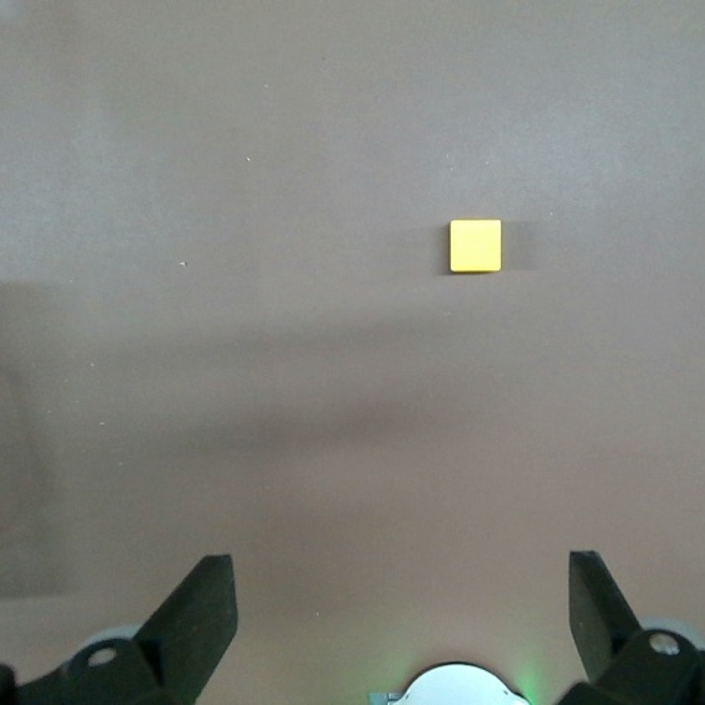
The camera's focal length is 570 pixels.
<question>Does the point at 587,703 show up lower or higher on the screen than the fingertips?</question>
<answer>lower</answer>
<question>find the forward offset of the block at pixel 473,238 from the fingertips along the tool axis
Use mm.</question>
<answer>around 416 mm</answer>
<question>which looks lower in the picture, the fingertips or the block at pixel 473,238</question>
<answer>the fingertips</answer>
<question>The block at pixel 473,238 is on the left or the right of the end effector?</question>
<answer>right</answer>
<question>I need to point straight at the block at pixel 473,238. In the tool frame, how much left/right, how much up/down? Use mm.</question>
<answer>48 mm right and 127 mm up</answer>
